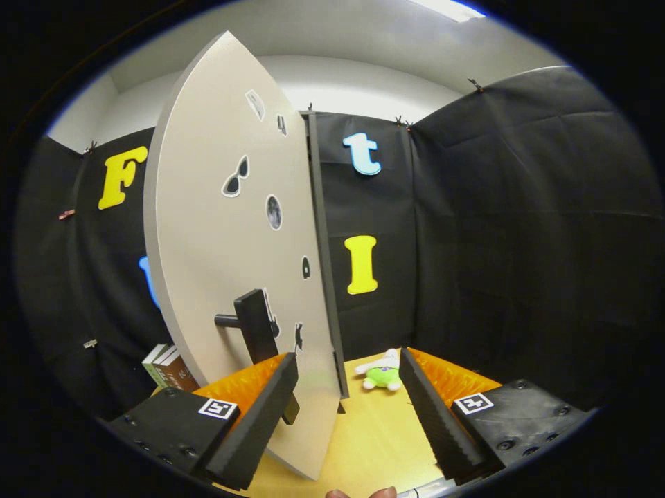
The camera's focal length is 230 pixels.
- Estimate the real-world distance between pixel (393, 208) and the plush toy @ (383, 371). [cm]
- 93.9 centimetres.
- Does the plush toy @ (383, 371) appear closer to the camera than pixel (370, 249) in this picture?
- Yes.
- What depth does the camera see pixel (386, 292) at, in cm?
- 124.5 centimetres.
- Can you see whether pixel (349, 234) or pixel (526, 208) is farther from the camera?
- Pixel (349, 234).
- I'd like the distance from the camera to pixel (393, 208). [cm]
- 120.9 centimetres.
- how far away is pixel (386, 292) from pixel (402, 97)
[cm]
- 153.7 centimetres.
